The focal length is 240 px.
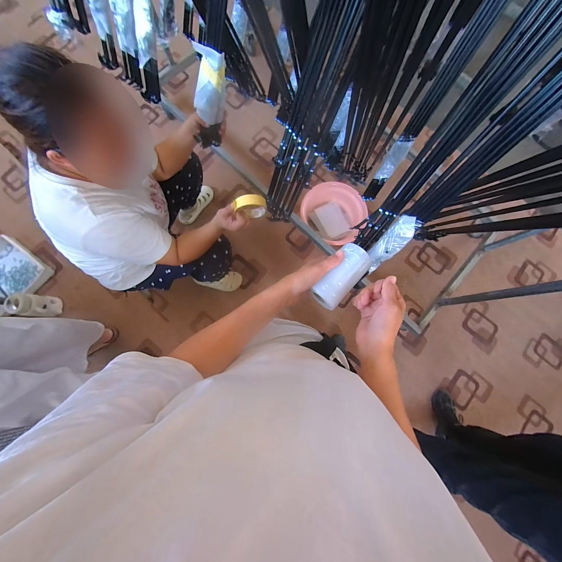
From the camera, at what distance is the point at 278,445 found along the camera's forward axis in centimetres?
17.4

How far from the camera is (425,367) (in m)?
1.32

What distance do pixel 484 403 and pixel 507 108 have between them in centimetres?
148.2

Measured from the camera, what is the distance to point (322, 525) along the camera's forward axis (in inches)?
5.72

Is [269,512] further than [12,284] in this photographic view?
No

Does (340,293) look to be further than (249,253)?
No

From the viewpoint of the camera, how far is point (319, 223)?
1.41 m

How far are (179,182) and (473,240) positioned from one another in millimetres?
1702

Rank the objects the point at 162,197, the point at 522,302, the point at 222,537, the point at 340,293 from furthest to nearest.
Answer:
the point at 522,302, the point at 162,197, the point at 340,293, the point at 222,537

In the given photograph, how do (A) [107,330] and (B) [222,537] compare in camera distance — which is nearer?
(B) [222,537]

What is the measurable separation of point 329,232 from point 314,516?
4.445 ft

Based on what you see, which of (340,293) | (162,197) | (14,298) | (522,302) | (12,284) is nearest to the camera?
(340,293)

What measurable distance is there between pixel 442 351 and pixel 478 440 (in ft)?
1.40

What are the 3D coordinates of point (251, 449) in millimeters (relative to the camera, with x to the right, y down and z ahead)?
(-20, 115, 165)

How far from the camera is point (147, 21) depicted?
0.66m

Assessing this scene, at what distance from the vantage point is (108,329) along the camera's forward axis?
1.20 meters

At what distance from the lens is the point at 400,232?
1.825ft

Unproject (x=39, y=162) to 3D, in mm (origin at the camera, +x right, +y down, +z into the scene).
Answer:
(-538, -265, 539)

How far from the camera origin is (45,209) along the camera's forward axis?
2.012ft

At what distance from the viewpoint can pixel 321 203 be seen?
141.0cm

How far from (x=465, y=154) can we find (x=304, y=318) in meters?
1.04

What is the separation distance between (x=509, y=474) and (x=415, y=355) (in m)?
0.54

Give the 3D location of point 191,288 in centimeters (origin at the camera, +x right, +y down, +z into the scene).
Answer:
(-49.1, 4.1, 133.0)
